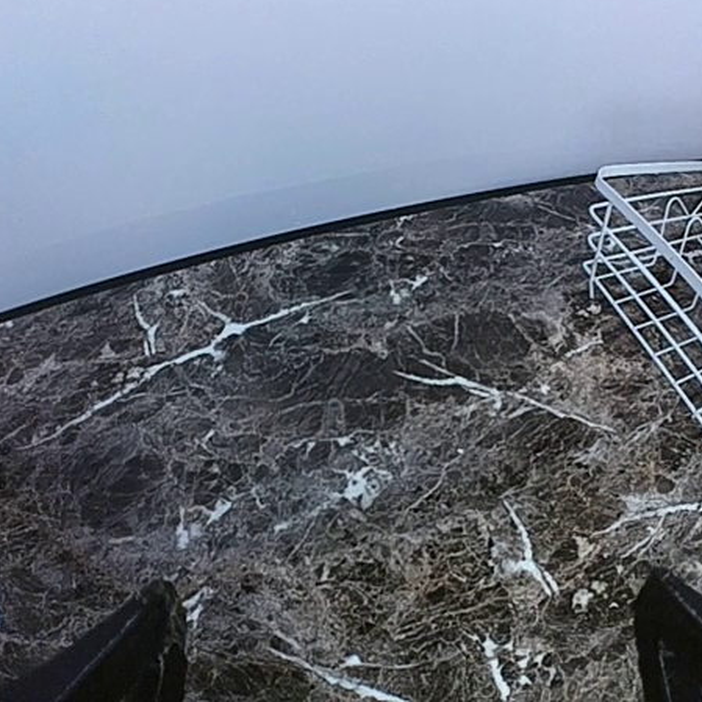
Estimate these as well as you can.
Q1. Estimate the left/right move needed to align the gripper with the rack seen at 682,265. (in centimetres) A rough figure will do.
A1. right by 19 centimetres

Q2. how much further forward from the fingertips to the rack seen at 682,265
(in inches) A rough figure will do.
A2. 10 inches

